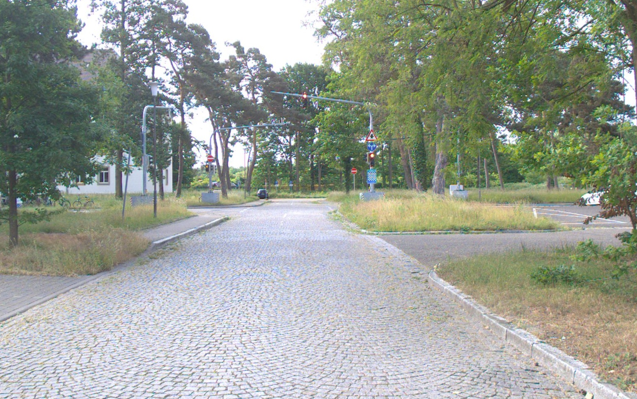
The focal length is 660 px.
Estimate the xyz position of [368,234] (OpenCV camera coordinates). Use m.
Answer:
(1.74, 1.17, 23.04)

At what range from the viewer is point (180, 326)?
292 inches

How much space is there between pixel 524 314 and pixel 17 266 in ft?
32.6

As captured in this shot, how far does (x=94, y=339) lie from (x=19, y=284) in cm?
548

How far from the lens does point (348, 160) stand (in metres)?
72.8

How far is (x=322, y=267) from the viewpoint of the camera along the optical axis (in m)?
12.9

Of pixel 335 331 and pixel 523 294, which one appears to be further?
pixel 523 294

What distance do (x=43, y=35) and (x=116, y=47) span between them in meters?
49.3

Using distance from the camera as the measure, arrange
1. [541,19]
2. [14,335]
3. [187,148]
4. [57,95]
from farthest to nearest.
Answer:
[187,148]
[57,95]
[541,19]
[14,335]

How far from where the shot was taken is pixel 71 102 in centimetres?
1515

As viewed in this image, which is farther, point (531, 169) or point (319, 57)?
point (319, 57)

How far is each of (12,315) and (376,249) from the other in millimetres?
9950

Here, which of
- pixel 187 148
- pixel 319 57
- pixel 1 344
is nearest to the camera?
pixel 1 344

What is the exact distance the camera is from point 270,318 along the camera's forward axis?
25.4 ft

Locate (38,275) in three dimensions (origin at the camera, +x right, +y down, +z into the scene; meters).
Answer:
(-5.32, 1.38, 12.56)

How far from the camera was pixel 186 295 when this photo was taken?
9667 mm

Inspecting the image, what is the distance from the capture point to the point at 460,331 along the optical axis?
293 inches

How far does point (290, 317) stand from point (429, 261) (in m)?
6.99

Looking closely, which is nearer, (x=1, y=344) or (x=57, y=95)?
(x=1, y=344)

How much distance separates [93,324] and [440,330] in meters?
4.02

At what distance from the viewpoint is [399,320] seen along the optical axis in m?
7.79

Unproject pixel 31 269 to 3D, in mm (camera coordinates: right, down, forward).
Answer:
(-5556, 1288, 12792)

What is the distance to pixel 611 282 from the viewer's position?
29.4 ft
